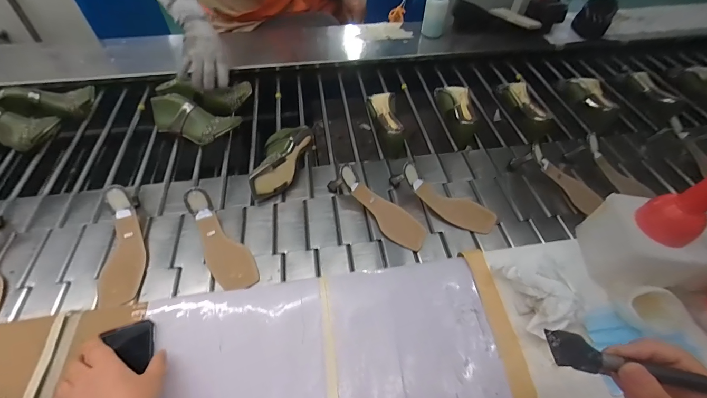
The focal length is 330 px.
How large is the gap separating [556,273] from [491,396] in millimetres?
213

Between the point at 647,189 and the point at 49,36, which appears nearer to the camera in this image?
the point at 647,189

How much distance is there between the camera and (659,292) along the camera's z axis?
1.626ft

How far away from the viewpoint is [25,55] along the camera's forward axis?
1110mm

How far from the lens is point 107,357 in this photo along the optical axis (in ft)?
1.330

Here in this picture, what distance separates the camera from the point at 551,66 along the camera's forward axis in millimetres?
1016

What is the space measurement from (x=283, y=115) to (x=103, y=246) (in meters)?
0.508

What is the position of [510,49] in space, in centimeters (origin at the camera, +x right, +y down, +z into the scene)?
(49.4, -47.1, 102.3)

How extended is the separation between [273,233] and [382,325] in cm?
29.2

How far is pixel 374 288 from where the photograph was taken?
532 millimetres

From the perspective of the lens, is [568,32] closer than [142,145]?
No

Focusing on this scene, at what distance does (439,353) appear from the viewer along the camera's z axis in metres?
0.475

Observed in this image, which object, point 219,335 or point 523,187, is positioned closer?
point 219,335

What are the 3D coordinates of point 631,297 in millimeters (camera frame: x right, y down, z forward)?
(422, 150, 494)

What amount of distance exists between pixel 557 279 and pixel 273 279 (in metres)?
0.477

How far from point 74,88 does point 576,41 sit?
148.0 centimetres

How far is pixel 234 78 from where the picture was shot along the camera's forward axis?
3.240 ft

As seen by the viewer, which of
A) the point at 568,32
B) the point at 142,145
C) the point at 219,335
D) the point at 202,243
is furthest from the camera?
the point at 568,32

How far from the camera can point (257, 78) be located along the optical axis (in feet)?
3.258

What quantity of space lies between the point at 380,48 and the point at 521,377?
3.408 ft

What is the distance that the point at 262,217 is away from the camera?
684 millimetres

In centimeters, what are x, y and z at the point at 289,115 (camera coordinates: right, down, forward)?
(-17.6, -22.8, 89.4)

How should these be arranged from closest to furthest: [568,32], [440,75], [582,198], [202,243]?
1. [202,243]
2. [582,198]
3. [440,75]
4. [568,32]
